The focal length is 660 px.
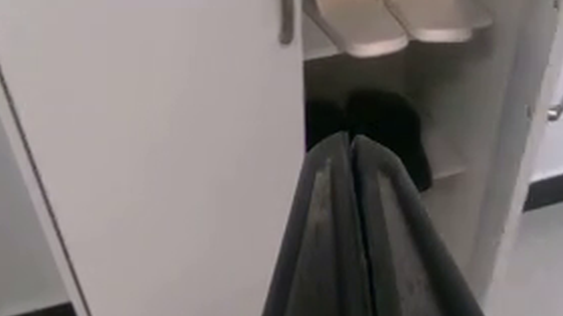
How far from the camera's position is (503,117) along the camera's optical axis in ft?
2.489

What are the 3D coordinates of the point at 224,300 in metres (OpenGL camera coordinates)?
(-0.068, -0.174, -0.786)

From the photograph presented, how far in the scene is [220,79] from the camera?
1.980ft

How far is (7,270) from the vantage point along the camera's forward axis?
1.029 metres

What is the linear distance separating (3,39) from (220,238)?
0.310 meters

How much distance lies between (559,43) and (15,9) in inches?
20.15

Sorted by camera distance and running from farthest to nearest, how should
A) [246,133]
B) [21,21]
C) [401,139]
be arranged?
[401,139]
[246,133]
[21,21]

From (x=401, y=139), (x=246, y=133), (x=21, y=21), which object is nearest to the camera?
(x=21, y=21)

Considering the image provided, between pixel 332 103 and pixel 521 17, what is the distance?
0.325 metres

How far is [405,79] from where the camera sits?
3.318 ft

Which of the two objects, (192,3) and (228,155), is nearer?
(192,3)

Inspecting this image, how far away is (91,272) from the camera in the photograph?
69.9cm

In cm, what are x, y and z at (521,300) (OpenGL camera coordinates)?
(43.2, -25.6, -114.1)

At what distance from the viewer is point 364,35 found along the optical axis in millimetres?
698

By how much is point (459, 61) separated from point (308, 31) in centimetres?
22.3

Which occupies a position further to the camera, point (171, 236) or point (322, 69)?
point (322, 69)

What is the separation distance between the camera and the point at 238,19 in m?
0.574

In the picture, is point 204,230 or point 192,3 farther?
point 204,230

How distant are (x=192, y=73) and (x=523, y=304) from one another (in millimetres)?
819

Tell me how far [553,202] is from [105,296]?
3.118ft

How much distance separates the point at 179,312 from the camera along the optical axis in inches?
30.52

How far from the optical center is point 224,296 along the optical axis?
78.1 cm

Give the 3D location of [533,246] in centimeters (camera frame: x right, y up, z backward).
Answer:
(48.4, -16.9, -122.1)
